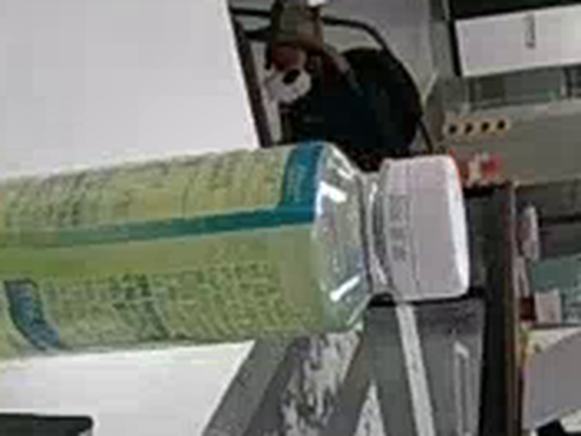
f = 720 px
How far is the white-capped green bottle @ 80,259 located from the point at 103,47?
Around 0.210 m.

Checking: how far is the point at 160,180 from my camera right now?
Around 0.204 m.

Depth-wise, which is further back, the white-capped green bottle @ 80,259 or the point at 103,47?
The point at 103,47.

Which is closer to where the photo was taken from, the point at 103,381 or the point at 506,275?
The point at 103,381.

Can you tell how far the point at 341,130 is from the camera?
Around 1.697 m.

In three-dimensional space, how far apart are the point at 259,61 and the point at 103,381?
Around 1.421 m.

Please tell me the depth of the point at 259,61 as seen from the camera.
Around 1.710 m.

